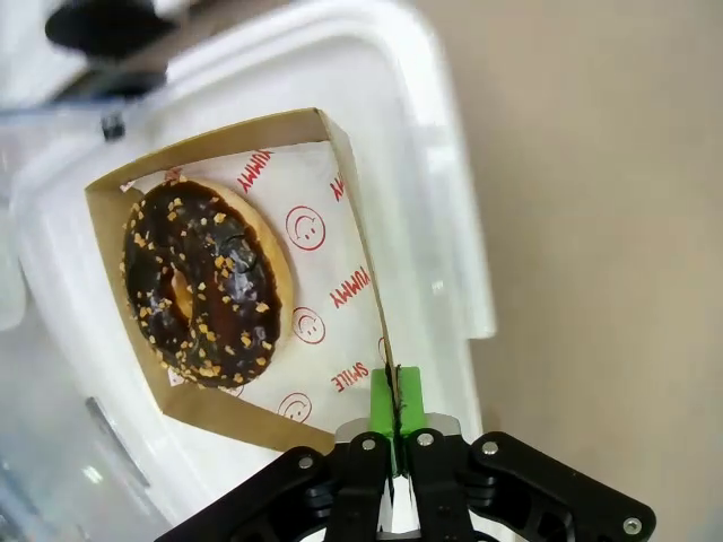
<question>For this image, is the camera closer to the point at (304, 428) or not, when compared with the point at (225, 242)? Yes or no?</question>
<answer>no</answer>
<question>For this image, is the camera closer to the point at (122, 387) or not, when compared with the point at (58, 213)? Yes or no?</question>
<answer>no</answer>
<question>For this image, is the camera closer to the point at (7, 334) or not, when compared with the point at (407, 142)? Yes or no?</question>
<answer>no</answer>
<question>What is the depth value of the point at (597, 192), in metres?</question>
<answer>about 0.194 metres</answer>
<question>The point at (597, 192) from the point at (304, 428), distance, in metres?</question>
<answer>about 0.195 metres</answer>
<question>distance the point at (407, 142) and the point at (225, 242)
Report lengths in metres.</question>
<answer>about 0.100 metres</answer>
